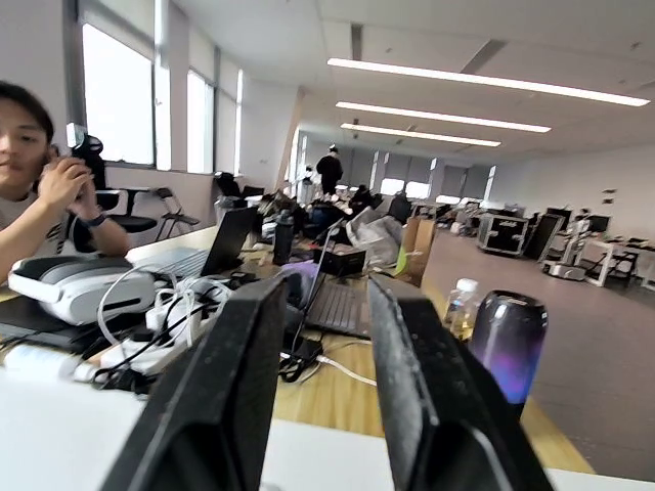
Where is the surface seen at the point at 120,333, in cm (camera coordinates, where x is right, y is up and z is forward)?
(-36.7, -12.4, 55.0)

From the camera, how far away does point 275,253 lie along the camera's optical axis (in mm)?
1238

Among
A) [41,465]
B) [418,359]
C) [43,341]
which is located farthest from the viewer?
[43,341]

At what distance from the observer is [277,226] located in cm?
121.8

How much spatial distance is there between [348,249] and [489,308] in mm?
875

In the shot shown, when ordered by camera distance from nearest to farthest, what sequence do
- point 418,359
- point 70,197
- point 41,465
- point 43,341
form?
point 418,359, point 41,465, point 43,341, point 70,197

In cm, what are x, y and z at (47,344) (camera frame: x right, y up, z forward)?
(-46.6, -13.4, 51.4)

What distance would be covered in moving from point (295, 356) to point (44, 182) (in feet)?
2.266

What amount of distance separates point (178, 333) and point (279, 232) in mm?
716

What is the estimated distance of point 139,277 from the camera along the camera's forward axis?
612mm

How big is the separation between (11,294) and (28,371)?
1.166ft

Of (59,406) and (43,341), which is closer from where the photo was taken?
(59,406)

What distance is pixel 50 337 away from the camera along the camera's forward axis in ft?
1.718

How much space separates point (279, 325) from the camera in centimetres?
8.8

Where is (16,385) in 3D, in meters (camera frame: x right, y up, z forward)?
(-0.438, -0.171, 0.430)

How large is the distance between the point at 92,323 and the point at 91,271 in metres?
0.097

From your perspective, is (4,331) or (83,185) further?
(83,185)

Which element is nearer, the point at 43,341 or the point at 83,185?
the point at 43,341

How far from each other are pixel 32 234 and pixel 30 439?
1.775 feet

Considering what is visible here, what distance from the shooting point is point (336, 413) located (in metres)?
0.482

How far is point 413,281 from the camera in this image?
121.3cm

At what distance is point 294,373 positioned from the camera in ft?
1.817

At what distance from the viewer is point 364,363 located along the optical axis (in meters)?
0.623
